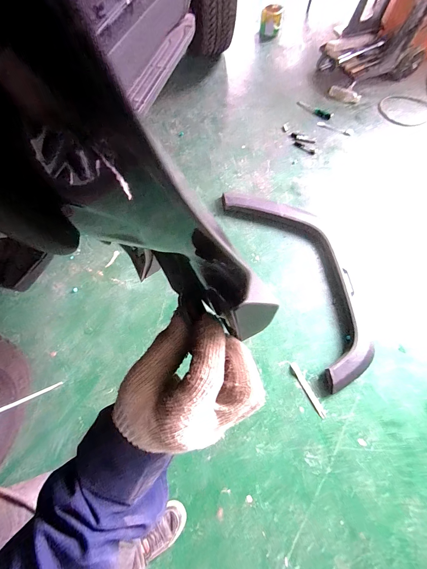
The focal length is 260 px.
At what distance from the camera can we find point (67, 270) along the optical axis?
1.321 m

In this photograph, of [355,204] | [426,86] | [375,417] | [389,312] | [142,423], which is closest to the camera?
[142,423]

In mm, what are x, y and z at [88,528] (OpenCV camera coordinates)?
(-97, 189, 205)

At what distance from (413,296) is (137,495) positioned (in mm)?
1442

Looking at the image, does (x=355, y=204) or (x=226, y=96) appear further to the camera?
(x=226, y=96)

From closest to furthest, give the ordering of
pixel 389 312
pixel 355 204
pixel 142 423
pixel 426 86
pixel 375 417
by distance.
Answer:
pixel 142 423
pixel 375 417
pixel 389 312
pixel 355 204
pixel 426 86

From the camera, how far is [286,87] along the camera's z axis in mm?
1806

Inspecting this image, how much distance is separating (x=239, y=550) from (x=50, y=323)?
1.152m

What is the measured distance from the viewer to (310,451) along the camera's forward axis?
39.93 inches

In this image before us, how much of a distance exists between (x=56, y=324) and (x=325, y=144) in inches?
69.96

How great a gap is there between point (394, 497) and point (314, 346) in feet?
1.844

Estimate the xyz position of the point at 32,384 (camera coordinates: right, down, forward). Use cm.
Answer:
(-74.5, 41.2, 109.3)

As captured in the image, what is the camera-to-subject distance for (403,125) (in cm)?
163.6

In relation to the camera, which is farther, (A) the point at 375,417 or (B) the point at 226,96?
(B) the point at 226,96

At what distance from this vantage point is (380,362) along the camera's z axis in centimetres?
109.8

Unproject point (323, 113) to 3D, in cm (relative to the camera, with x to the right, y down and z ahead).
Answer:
(71.1, -110.4, 170.3)

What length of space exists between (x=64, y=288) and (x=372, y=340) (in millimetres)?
1433

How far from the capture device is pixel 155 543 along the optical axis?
864 millimetres

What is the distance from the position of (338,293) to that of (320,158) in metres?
0.858

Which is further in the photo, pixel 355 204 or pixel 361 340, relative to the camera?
pixel 355 204

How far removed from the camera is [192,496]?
97.8 cm

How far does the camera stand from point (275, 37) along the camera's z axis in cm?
197.2

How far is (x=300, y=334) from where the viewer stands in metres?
1.195
